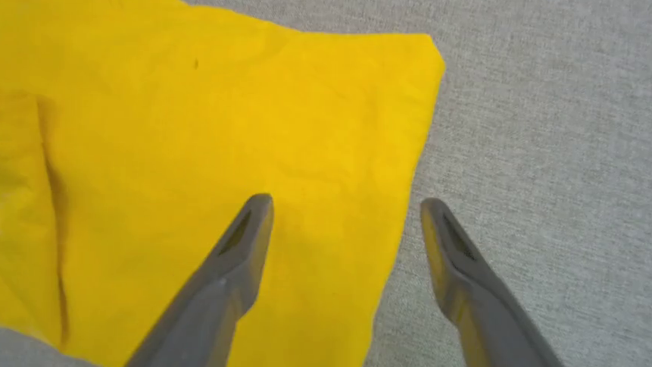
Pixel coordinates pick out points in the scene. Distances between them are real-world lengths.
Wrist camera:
Prompt: Say how far the spot at (452, 116) is from the spot at (609, 39). A rough figure will do.
Response: 3 in

Prompt: I'd like to know the distance between the spot at (61, 95) and the spot at (288, 364). A rough figure will do.
Response: 6 in

Prompt: Give me the direct distance from the spot at (385, 286) to the spot at (117, 55). A rough figure will do.
Response: 6 in

Prompt: The spot at (61, 95) is how far from the camera? A rough figure will do.
Response: 6 in

Prompt: Depth reading at the spot at (117, 55)? A rough figure will do.
Response: 6 in

